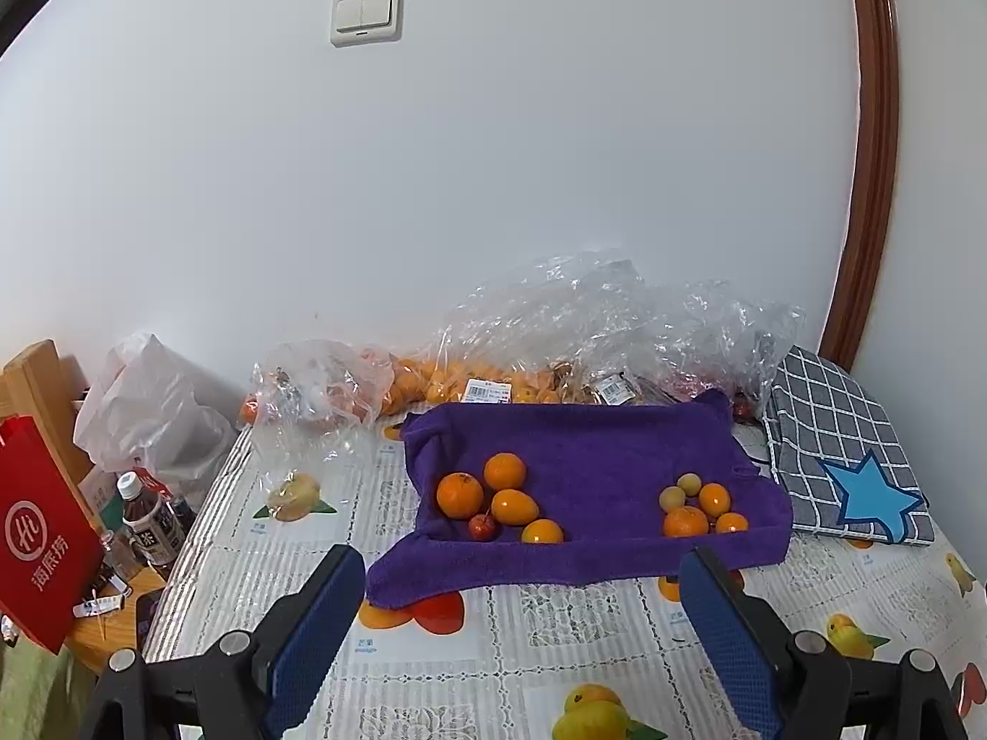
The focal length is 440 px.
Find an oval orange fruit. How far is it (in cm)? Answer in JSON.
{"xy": [515, 508], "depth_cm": 38.8}
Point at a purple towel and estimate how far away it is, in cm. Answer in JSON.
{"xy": [599, 466], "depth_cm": 47.7}
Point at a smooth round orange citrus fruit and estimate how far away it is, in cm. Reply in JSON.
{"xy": [683, 521], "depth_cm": 37.4}
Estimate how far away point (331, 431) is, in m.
0.46
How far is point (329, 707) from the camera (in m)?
0.24
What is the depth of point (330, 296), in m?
0.56
